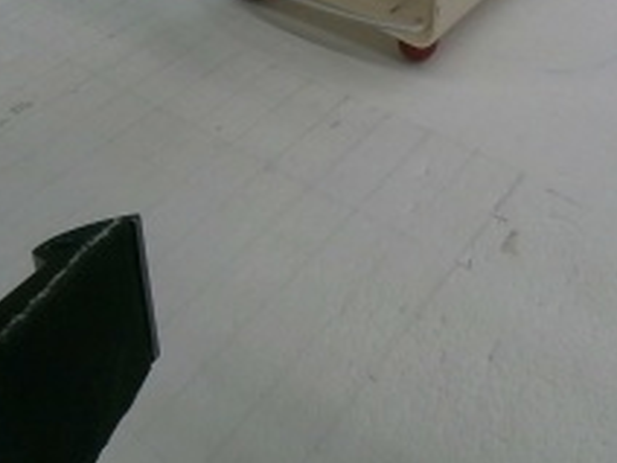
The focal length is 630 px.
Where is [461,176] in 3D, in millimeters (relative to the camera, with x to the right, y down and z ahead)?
(54, -20, 219)

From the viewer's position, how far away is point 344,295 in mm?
190

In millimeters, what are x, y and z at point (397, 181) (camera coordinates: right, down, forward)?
(32, -17, 219)

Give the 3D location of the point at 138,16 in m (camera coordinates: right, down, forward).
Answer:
(-0.079, -0.102, 0.305)

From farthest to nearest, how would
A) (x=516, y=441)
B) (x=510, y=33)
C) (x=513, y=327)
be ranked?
(x=510, y=33) → (x=513, y=327) → (x=516, y=441)

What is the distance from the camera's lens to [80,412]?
75 millimetres

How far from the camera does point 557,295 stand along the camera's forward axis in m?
0.182

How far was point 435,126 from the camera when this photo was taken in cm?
23.7

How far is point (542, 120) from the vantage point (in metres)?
0.235

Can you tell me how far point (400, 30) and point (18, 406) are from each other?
0.700ft

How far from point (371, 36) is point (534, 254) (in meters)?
0.137

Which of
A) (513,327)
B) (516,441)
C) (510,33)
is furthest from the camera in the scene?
(510,33)

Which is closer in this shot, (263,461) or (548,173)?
(263,461)

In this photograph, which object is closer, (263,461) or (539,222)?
(263,461)

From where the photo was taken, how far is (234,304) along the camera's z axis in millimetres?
191

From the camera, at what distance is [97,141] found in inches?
9.68

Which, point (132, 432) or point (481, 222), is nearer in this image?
point (132, 432)

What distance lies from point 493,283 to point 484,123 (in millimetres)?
76

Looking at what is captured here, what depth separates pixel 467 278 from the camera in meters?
0.190

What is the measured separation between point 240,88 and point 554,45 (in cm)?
13.8

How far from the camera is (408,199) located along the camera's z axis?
0.213m

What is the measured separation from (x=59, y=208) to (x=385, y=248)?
11.1 centimetres

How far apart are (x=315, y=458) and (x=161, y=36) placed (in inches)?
8.20
